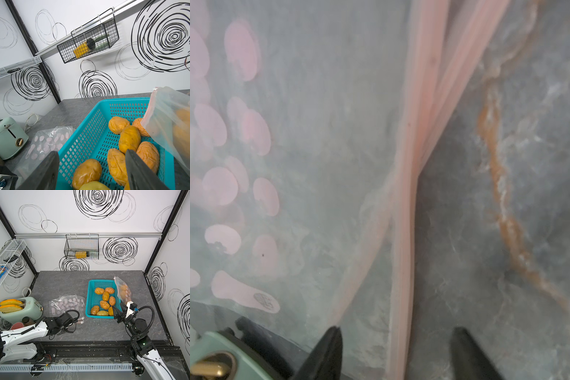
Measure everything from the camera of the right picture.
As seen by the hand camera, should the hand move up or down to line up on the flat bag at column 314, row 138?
Up, in the camera frame.
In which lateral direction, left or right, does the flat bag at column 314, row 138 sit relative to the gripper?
That's left.
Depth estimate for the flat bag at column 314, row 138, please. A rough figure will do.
121 millimetres, roughly.
